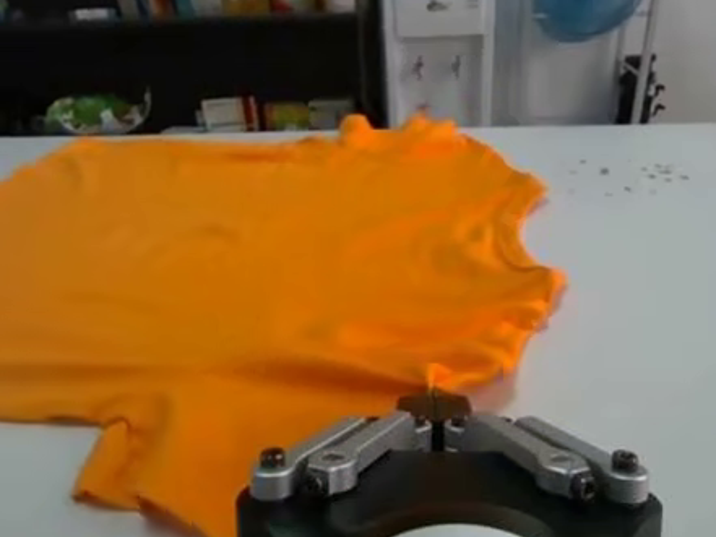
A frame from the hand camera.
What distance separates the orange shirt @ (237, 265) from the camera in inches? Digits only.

15.7

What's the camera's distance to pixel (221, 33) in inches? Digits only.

72.2

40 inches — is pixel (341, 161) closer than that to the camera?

yep

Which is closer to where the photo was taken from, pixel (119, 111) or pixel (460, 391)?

pixel (460, 391)

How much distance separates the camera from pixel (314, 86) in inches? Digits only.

73.5

